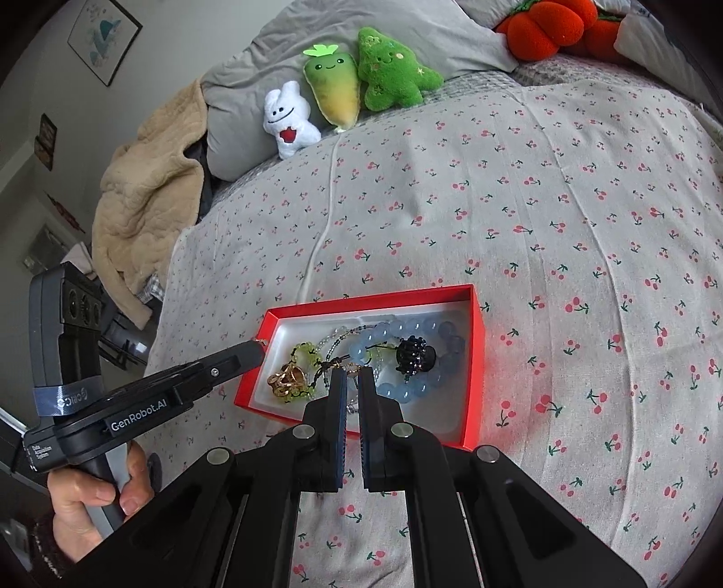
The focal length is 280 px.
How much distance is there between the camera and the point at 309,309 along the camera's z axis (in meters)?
0.23

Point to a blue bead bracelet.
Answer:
(425, 385)

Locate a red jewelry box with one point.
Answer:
[477,362]

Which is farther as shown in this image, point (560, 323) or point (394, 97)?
point (394, 97)

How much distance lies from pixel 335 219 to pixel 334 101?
325 mm

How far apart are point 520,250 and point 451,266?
0.06m

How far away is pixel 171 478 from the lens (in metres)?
0.27

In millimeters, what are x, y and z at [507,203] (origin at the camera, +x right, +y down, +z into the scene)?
(151, -101, 231)

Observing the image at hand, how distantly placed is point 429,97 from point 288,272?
455mm

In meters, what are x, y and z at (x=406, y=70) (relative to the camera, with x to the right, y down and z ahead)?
(0.101, -0.448, 0.381)

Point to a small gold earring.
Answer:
(351, 371)

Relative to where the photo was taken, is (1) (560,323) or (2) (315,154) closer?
(1) (560,323)

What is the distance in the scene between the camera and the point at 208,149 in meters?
0.70

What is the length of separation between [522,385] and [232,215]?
55.3cm

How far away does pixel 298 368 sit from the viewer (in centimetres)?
20.6

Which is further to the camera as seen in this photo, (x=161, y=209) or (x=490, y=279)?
(x=161, y=209)

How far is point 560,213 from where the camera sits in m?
0.19

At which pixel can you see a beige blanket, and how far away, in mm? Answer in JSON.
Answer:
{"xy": [145, 195], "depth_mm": 725}

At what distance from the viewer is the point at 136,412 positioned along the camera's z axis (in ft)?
0.31

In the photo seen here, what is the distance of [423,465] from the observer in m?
0.06

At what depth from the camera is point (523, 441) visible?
13.3 cm
